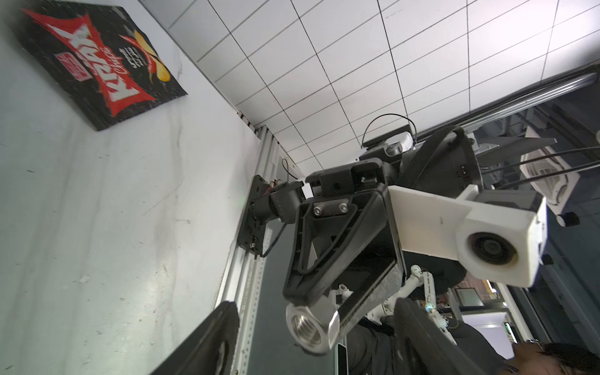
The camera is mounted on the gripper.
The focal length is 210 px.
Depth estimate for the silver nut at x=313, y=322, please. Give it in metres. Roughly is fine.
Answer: About 0.10 metres
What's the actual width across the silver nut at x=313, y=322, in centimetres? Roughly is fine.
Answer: About 3 centimetres
